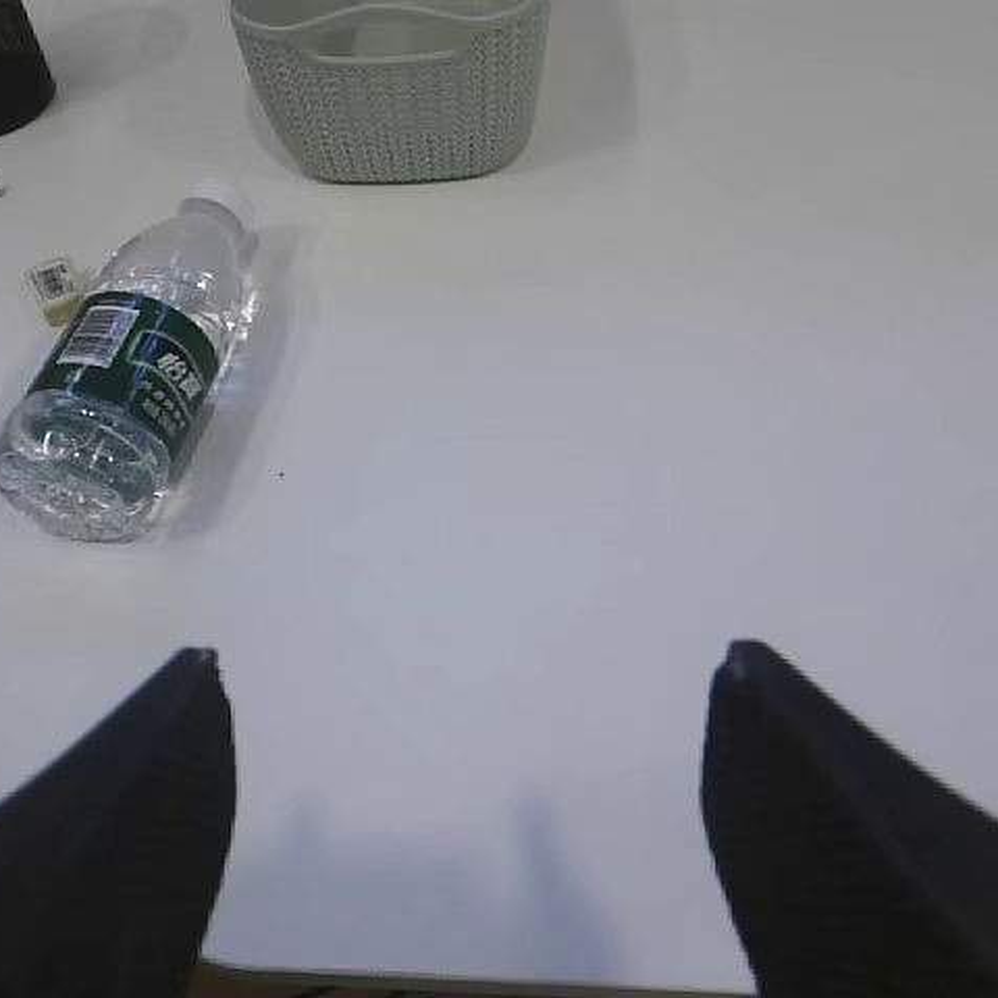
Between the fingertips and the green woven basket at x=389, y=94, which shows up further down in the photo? the fingertips
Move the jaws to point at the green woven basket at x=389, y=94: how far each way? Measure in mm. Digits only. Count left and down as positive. [+26, -30]
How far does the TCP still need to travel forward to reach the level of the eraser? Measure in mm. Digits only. 377
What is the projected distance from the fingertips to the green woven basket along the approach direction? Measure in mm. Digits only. 406
